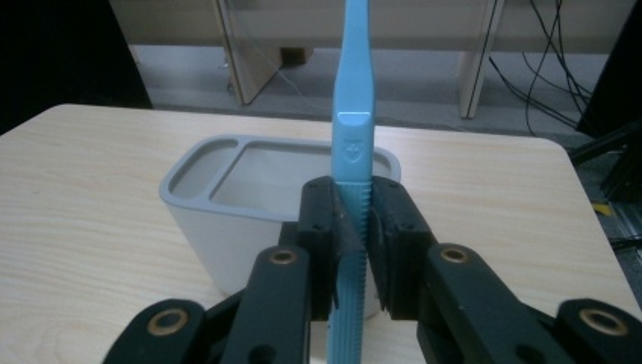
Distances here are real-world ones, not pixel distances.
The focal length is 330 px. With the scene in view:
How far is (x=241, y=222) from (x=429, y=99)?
1736mm

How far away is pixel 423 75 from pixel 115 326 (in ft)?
6.555

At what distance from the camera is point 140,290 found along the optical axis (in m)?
0.288

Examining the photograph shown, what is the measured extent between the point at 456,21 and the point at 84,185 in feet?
4.521

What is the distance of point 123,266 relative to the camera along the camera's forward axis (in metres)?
0.309

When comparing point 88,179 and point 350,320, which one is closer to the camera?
point 350,320

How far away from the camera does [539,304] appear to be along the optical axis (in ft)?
0.806

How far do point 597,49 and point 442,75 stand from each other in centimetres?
77.6

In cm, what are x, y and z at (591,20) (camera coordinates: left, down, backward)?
(-97.6, -58.1, -117.9)

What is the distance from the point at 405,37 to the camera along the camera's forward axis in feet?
4.559

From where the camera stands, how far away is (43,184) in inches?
16.26

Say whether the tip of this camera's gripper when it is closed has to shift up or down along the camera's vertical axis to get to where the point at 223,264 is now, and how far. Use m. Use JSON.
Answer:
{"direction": "down", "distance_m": 0.053}

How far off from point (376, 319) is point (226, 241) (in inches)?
5.03

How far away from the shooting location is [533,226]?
11.76 inches

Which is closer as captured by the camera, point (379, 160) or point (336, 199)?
point (336, 199)

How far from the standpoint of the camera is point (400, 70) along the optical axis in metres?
2.017

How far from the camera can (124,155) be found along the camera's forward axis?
1.459 ft

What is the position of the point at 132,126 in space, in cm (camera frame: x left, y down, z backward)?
(29.0, -8.5, -50.5)

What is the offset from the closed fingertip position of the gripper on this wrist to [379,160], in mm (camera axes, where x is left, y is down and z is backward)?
(-31, -21, -110)

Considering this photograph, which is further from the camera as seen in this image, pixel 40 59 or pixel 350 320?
pixel 40 59

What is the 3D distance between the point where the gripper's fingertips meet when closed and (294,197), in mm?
163

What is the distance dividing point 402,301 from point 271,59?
208.3cm

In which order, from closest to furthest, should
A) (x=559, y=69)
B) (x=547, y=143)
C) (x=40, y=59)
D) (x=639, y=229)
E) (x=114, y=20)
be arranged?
(x=547, y=143) < (x=639, y=229) < (x=40, y=59) < (x=114, y=20) < (x=559, y=69)

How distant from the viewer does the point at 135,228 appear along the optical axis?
1.127ft

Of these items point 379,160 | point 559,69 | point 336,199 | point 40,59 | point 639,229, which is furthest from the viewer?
point 559,69

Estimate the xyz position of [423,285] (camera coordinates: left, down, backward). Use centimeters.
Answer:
(-2.3, 2.3, -7.4)

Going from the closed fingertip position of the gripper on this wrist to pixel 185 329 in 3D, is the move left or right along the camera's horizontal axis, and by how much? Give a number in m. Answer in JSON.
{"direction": "left", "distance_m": 0.031}
